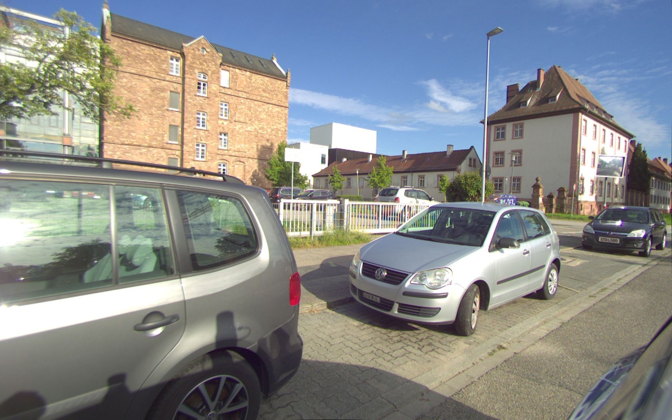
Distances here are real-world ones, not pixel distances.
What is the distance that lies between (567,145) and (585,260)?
37.7 metres

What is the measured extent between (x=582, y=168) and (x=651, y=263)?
36.3 m

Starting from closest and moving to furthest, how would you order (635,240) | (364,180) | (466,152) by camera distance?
(635,240) < (466,152) < (364,180)

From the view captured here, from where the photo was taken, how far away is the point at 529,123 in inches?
1683

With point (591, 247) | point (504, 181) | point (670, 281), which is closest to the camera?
point (670, 281)

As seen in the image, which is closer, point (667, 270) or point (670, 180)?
point (667, 270)

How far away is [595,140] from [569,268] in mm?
43869

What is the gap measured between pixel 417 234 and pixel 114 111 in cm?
684

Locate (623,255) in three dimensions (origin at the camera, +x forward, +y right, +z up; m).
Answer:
(10.19, 8.56, -1.40)

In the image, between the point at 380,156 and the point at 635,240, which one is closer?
the point at 635,240

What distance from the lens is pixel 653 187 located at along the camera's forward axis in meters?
63.9

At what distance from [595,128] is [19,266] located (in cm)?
5234

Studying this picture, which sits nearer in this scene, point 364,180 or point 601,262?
point 601,262

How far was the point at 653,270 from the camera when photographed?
8.09 metres

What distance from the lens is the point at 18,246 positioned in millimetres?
2503

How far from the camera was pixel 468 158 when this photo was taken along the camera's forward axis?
51.0m

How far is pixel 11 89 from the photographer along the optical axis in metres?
5.84

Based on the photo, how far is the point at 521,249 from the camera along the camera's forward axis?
458 centimetres

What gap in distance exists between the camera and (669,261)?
939cm

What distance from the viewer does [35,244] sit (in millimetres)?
2511

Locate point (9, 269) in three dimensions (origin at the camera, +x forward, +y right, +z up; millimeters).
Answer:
(2427, -2251, -428)

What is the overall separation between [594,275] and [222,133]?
44.0 meters

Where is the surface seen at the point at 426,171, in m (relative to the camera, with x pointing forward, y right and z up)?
(54.67, 14.94, 5.21)
